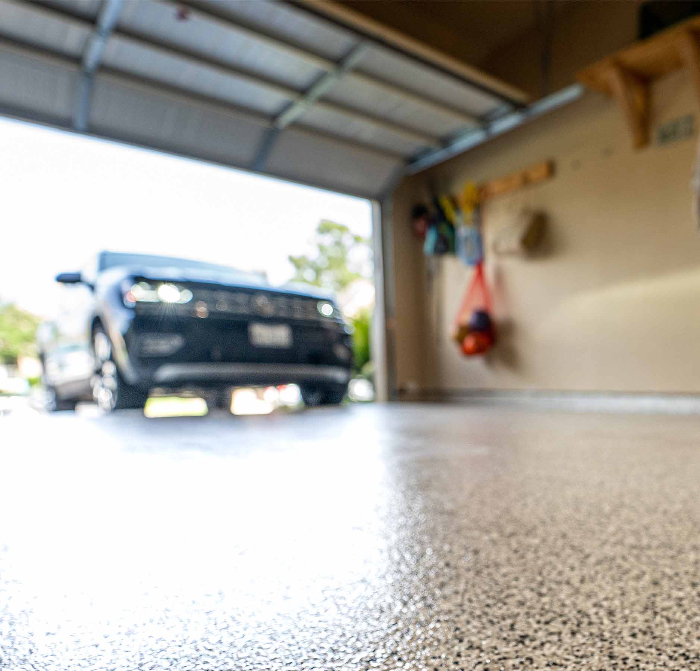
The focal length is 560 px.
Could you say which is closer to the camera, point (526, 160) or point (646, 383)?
point (646, 383)

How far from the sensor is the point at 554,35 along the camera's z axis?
5.16 meters

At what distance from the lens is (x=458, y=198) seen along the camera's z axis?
19.7 ft

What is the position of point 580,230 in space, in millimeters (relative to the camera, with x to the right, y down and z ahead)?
(2018, -919, 4863)

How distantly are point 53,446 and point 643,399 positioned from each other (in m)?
4.14

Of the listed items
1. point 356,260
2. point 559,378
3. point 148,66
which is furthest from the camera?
point 356,260

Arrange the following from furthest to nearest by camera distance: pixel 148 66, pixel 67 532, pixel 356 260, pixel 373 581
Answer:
pixel 356 260 → pixel 148 66 → pixel 67 532 → pixel 373 581

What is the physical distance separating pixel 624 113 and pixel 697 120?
0.53m

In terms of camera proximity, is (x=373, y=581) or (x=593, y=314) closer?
(x=373, y=581)

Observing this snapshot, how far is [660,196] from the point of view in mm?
4312

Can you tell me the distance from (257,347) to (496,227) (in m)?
3.10

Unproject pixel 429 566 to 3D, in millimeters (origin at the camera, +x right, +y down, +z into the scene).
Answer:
(85, 245, 590)

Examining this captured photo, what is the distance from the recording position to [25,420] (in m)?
3.28

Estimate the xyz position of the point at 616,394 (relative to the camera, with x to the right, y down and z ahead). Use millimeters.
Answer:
(2180, 479, 4555)

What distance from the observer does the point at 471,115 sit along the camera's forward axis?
520 centimetres

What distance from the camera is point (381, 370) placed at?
20.3 feet

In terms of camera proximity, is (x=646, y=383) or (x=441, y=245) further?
(x=441, y=245)

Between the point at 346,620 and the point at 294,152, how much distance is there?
5.37 m

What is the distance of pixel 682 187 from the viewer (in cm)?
421

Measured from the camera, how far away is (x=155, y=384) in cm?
325

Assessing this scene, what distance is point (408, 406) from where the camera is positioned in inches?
189

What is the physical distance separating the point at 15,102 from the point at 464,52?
13.5 feet

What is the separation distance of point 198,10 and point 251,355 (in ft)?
7.45
